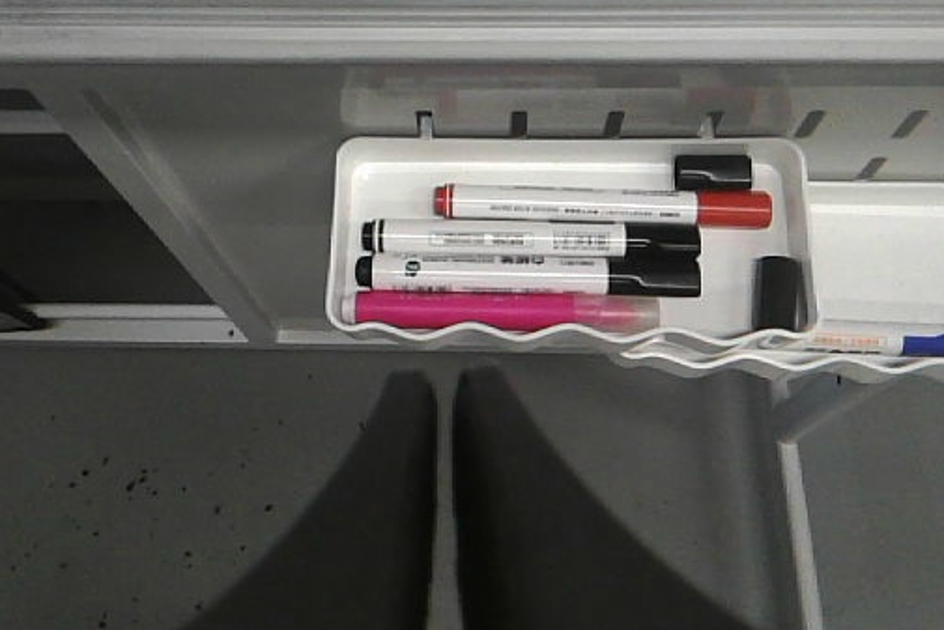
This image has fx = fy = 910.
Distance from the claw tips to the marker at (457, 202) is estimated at 0.28 metres.
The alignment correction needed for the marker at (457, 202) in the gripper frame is 0.01 metres right and 0.08 metres down.
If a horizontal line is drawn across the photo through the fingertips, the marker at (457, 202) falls above it.
